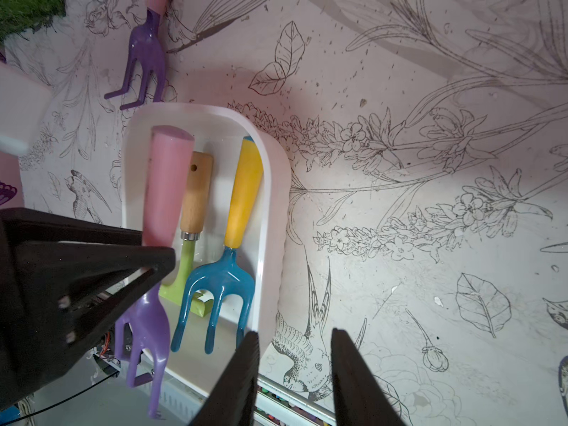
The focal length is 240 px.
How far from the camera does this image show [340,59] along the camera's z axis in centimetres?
19.6

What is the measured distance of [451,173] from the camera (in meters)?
0.174

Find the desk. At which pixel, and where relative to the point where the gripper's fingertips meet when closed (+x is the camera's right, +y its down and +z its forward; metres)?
[477, 258], offset (0.142, -0.017, 0.079)

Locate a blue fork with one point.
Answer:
[219, 280]

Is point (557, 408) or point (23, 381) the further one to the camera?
point (557, 408)

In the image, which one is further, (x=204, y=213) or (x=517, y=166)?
(x=204, y=213)

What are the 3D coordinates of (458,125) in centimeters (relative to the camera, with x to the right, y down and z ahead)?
(12.8, -6.0, 16.8)

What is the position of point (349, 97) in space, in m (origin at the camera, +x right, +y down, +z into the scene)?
(0.056, -0.091, 0.198)

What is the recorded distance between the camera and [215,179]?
0.890 ft

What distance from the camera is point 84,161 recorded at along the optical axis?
0.382 meters

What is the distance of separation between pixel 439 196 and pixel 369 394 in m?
0.163

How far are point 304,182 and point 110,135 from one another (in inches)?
11.68

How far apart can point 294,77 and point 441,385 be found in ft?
0.927

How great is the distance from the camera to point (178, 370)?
0.253m

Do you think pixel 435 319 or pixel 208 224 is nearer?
pixel 435 319

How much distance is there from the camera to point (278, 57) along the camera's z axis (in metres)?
0.220

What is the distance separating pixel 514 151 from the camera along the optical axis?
0.156 metres

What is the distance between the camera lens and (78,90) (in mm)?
362

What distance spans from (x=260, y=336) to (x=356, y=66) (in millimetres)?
224
